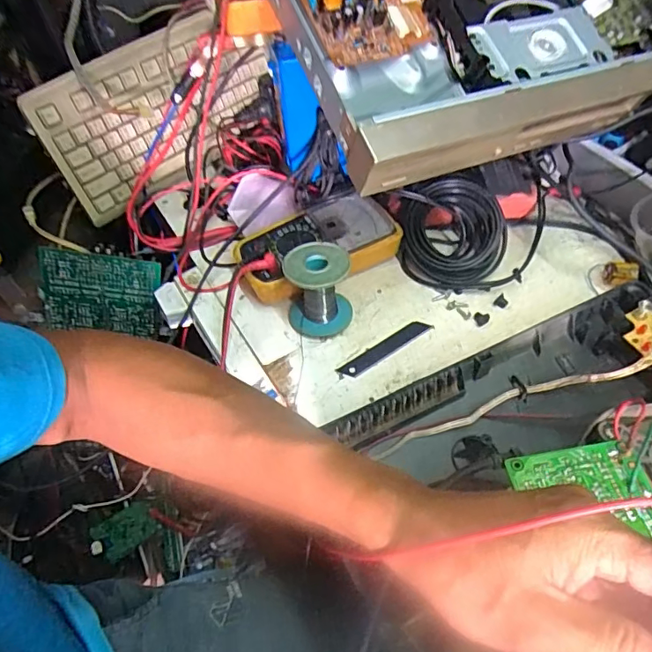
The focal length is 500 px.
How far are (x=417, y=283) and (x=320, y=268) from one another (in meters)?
0.119

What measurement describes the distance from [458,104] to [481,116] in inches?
0.81

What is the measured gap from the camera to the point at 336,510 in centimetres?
27.6

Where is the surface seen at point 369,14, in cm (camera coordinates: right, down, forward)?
(3.8, -27.4, 44.0)

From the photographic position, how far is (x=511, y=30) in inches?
17.44

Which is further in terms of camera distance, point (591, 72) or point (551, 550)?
point (591, 72)

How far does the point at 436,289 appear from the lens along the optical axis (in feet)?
1.677

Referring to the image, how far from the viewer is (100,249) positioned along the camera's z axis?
2.192 ft

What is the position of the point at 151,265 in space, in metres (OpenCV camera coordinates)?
(-0.236, -0.082, 0.677)

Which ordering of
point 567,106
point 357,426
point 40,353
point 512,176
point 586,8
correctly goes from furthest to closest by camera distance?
point 512,176
point 586,8
point 567,106
point 357,426
point 40,353

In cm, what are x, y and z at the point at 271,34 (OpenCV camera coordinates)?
(-5.4, -28.9, 49.7)

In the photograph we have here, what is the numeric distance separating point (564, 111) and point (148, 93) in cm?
44.1

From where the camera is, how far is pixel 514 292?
1.648 ft

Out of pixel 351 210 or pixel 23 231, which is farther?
pixel 23 231

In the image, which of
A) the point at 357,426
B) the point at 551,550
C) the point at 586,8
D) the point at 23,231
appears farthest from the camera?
the point at 23,231

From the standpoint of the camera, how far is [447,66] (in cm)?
46.8

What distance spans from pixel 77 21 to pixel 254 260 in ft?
1.530

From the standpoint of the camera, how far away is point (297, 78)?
1.721 ft

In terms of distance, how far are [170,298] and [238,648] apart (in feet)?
1.118

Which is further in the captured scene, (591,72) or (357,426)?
(591,72)

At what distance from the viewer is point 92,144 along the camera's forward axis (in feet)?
1.831

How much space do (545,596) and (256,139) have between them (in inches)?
23.00

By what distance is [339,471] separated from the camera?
27.9 centimetres
